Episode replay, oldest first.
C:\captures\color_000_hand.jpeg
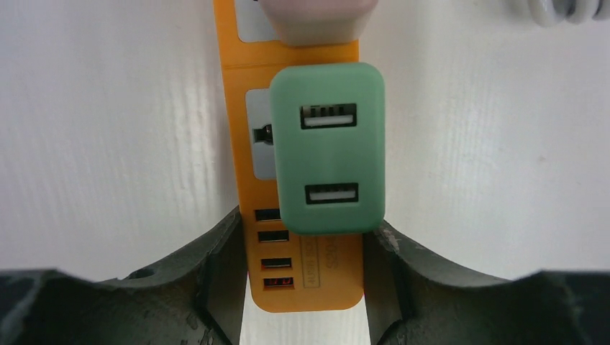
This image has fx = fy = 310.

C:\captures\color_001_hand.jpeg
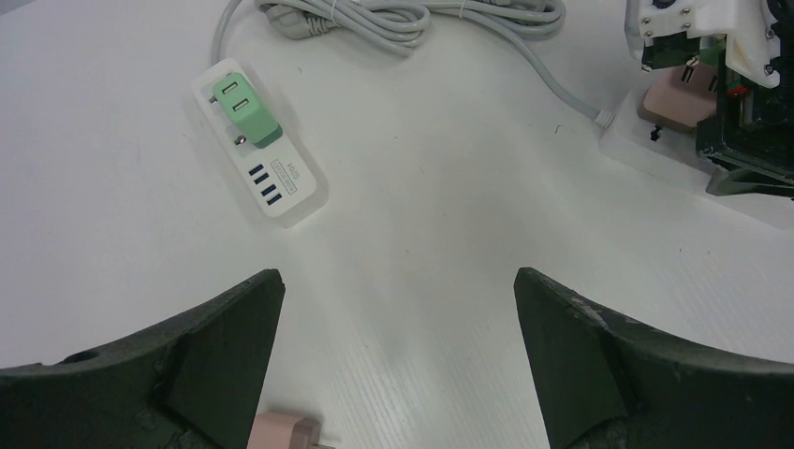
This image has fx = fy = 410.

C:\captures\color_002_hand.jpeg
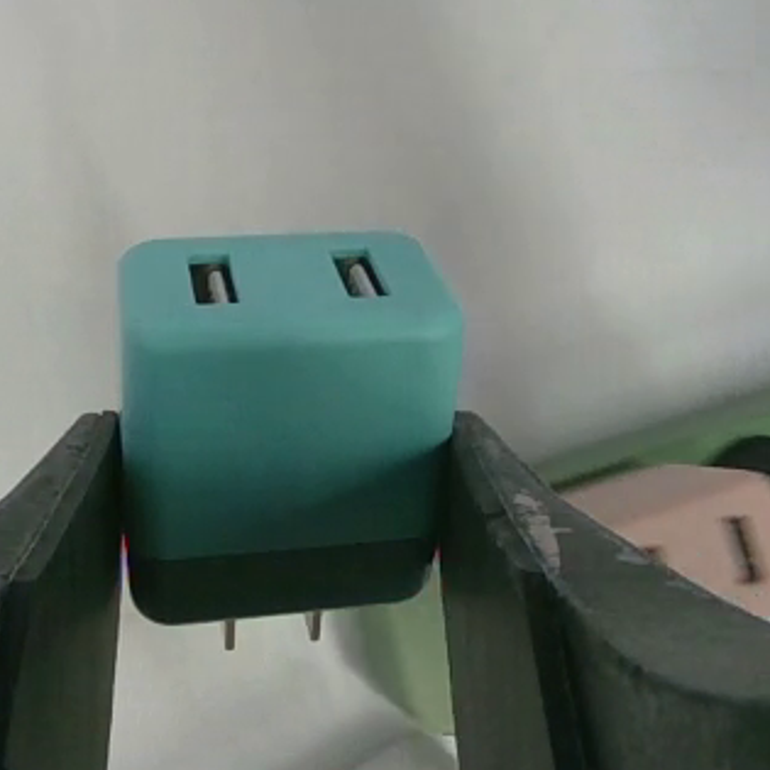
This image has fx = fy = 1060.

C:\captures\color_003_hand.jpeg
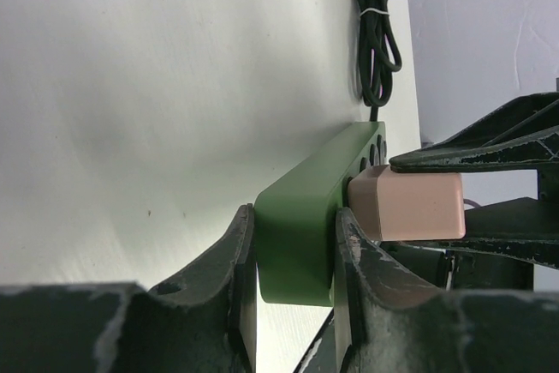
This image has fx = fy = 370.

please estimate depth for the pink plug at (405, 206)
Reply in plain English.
The pink plug at (405, 206) appears at a camera distance of 148 millimeters.
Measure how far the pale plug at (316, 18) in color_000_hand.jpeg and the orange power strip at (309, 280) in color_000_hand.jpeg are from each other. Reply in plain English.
The estimated distance from the orange power strip at (309, 280) in color_000_hand.jpeg to the pale plug at (316, 18) in color_000_hand.jpeg is 94 millimeters.
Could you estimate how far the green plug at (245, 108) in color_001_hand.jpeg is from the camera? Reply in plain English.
Along the camera's viewing axis, the green plug at (245, 108) in color_001_hand.jpeg is 293 millimeters out.
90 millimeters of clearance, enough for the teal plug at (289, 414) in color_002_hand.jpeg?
Yes
